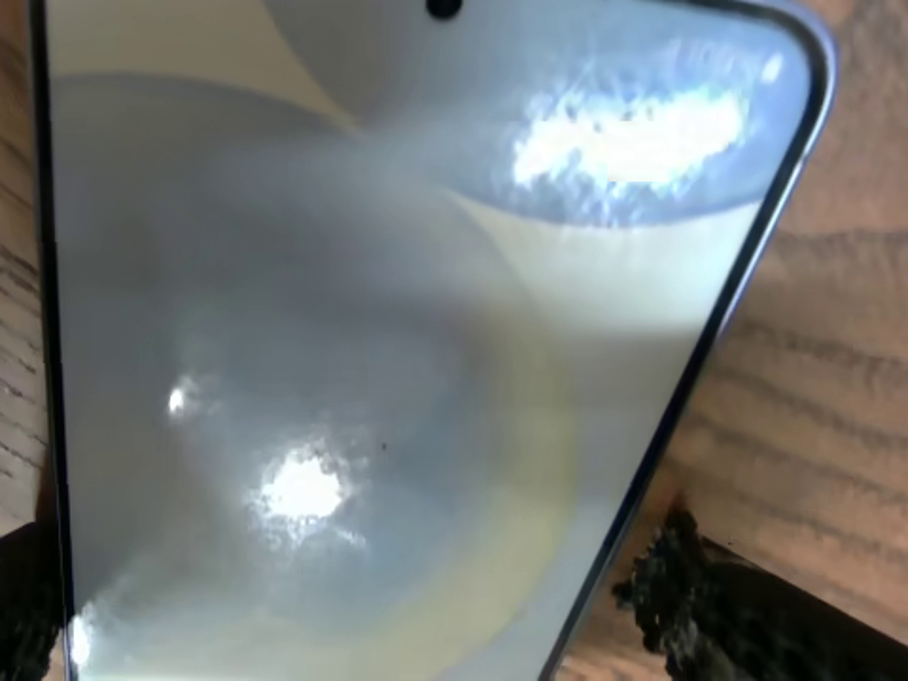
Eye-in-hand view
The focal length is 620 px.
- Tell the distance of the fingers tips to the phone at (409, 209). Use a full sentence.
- The Euclidean distance from the gripper fingertips to the phone at (409, 209) is 5.5 cm.
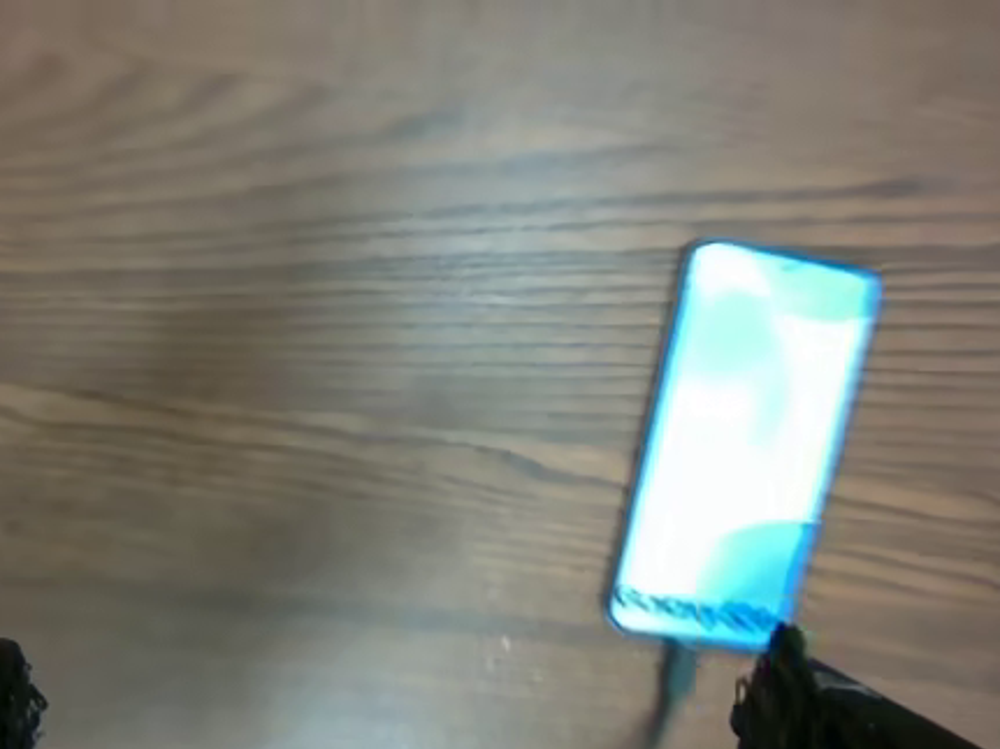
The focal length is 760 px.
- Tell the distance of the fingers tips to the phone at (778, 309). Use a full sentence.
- The Euclidean distance from the gripper fingertips to the phone at (778, 309) is 25.4 cm.
